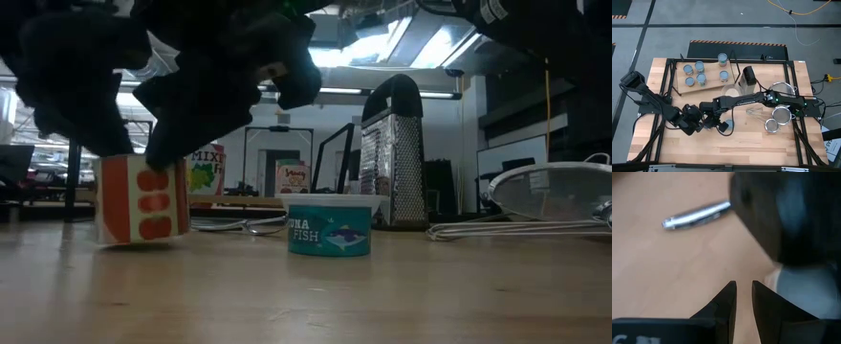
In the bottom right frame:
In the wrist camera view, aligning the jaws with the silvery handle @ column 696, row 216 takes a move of 0.050 metres left and 0.041 metres up.
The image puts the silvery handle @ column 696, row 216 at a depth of 0.187 metres.
